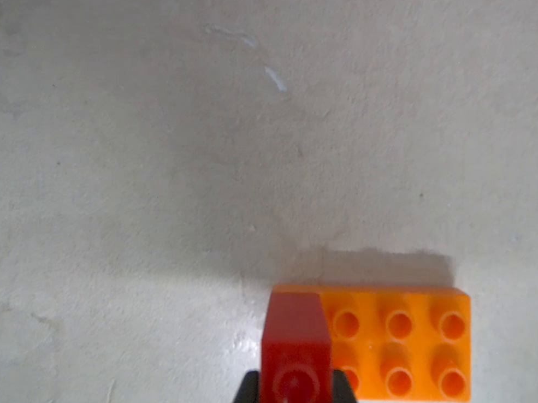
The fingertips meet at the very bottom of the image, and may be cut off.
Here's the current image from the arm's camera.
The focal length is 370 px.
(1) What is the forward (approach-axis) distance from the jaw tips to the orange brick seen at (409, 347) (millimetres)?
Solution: 22 millimetres
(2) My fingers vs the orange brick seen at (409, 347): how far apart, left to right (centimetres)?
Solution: Right 3.6 centimetres
